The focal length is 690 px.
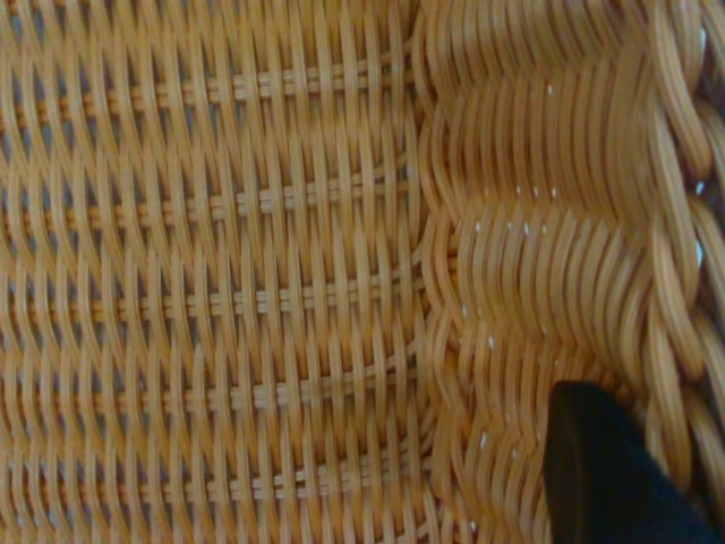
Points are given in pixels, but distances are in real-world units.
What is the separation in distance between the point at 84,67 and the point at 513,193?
0.111 m

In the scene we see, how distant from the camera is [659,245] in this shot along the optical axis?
0.295 ft

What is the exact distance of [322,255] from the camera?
0.174 meters

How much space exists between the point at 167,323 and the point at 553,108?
0.114 meters

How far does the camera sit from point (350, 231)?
0.172 metres

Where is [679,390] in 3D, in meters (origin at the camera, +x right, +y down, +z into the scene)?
(0.040, 0.014, 0.090)

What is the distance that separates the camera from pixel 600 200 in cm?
10.4

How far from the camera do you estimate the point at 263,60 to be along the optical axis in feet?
0.551

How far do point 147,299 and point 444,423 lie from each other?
82mm

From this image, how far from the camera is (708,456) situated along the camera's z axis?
0.089 metres

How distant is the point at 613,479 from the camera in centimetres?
8.7

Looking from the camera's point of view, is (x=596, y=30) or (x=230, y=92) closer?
(x=596, y=30)

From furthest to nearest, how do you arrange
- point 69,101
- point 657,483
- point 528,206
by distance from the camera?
point 69,101
point 528,206
point 657,483

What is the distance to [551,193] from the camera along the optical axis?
0.118m

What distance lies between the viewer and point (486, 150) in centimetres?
13.5

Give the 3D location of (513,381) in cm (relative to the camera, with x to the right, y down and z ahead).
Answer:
(2.8, 2.0, 13.6)

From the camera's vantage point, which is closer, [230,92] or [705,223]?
[705,223]

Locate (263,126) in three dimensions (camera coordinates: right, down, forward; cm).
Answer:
(-2.6, -3.7, 16.9)

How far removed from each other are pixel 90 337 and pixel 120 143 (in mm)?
51

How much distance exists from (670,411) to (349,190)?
99 millimetres

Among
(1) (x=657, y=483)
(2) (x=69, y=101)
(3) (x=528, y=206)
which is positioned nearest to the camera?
(1) (x=657, y=483)

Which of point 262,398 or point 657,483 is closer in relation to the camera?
point 657,483

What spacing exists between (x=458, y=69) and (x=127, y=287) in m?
0.099
